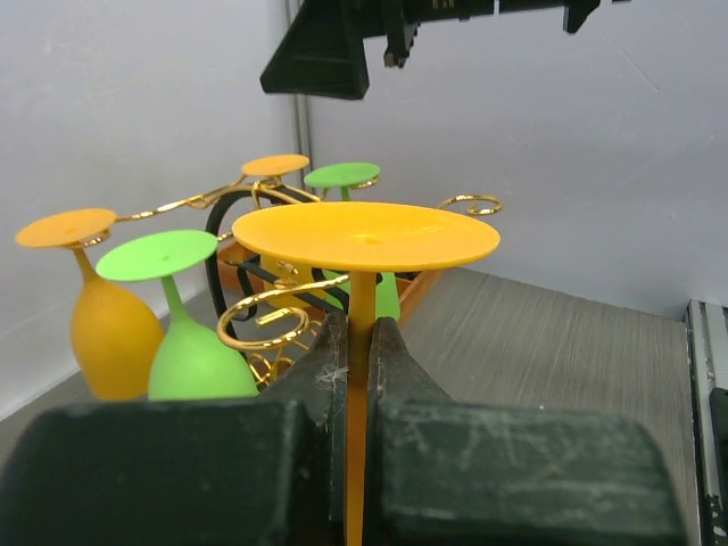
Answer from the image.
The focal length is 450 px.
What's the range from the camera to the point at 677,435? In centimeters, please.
Close to 48 cm.
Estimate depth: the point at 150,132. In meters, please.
The camera is 0.63 m from the point at 150,132.
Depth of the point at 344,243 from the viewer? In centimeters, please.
11 cm or so.
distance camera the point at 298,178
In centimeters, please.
Roughly 94 cm from the viewpoint.
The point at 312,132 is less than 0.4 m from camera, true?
No.
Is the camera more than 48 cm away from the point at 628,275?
Yes.
